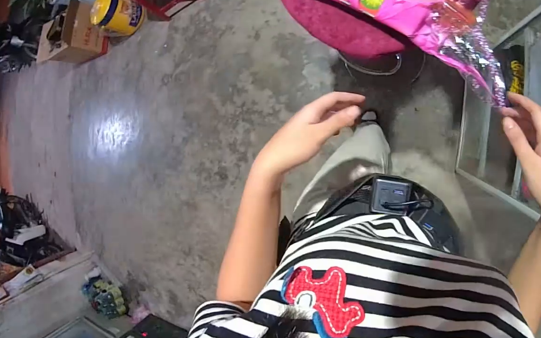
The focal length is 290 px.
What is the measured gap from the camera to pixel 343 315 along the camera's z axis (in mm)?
175

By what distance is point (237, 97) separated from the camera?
1.55 meters

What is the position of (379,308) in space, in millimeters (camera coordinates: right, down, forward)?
(71, 98, 176)

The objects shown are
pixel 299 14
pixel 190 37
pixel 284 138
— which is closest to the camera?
pixel 284 138

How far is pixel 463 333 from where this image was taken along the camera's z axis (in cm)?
14.6

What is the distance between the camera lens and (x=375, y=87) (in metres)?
1.22

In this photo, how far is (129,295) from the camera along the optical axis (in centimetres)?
232.4

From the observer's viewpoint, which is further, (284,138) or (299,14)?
(299,14)

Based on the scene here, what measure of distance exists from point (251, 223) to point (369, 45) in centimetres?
39.5

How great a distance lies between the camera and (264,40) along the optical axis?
4.697ft

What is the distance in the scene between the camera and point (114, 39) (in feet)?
6.25

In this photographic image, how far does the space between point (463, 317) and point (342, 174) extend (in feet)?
1.38

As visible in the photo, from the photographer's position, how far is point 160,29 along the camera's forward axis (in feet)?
5.55

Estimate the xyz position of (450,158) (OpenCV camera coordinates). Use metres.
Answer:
(0.815, -0.052, 1.152)

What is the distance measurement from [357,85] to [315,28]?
803 millimetres

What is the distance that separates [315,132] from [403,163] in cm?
103.8

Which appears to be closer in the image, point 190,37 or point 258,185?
point 258,185

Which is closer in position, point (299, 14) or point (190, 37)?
point (299, 14)

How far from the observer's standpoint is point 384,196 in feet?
1.17

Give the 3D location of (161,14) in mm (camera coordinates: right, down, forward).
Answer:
(-781, -988, 1646)

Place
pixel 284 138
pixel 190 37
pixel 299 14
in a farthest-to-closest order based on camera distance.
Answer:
pixel 190 37
pixel 299 14
pixel 284 138

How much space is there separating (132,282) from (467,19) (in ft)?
8.84

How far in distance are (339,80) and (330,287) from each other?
1252 millimetres
